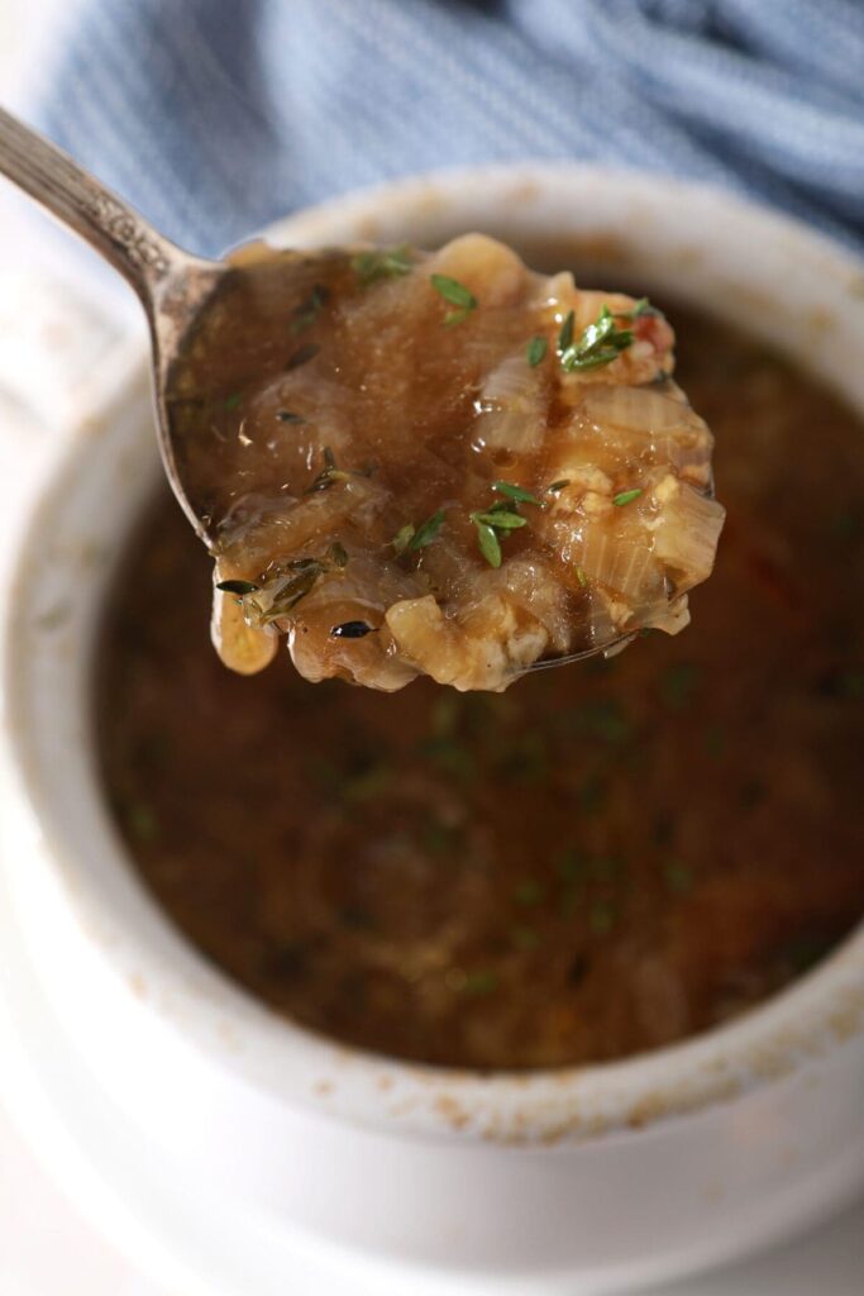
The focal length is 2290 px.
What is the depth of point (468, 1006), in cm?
33.5
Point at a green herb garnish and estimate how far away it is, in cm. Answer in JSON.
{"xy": [297, 582], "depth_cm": 24.9}
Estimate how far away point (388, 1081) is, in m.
0.282
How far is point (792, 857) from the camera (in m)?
0.338
